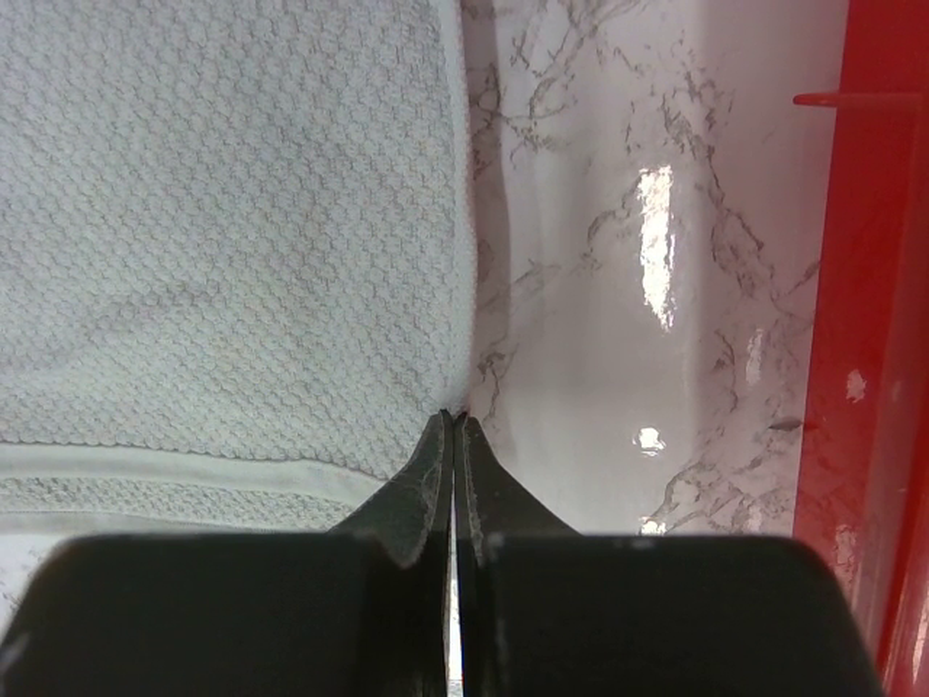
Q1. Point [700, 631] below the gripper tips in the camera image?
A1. yes

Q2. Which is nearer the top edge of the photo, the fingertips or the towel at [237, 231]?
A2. the towel at [237, 231]

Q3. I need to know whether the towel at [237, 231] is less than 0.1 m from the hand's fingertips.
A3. yes

